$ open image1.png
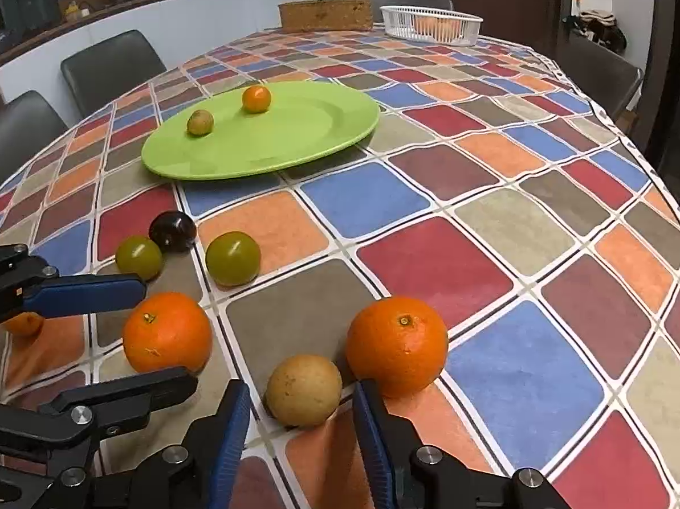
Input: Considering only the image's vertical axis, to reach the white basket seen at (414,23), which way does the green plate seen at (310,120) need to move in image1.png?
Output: up
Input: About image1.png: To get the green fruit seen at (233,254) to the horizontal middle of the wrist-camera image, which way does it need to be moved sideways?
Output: right
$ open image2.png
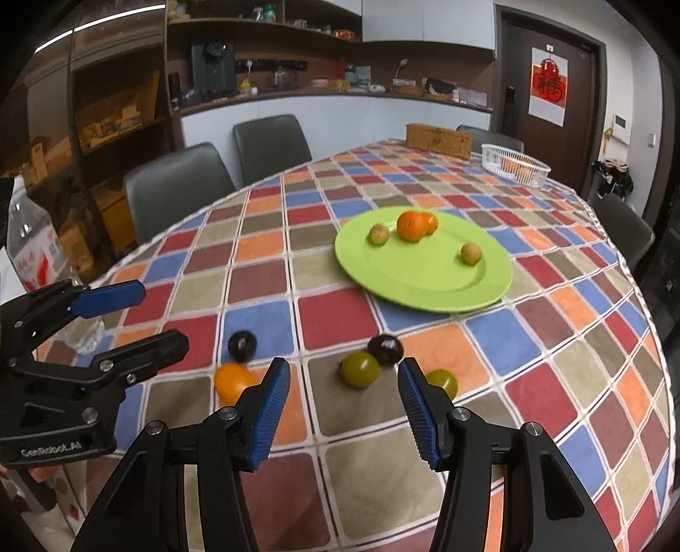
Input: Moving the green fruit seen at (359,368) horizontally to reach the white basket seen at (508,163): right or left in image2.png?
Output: right
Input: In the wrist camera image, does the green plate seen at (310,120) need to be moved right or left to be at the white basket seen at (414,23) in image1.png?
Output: right
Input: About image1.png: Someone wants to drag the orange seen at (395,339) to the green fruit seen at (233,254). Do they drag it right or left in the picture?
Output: left
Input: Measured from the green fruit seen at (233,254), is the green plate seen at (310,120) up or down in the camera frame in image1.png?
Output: up
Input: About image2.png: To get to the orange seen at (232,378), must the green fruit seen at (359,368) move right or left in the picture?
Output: left
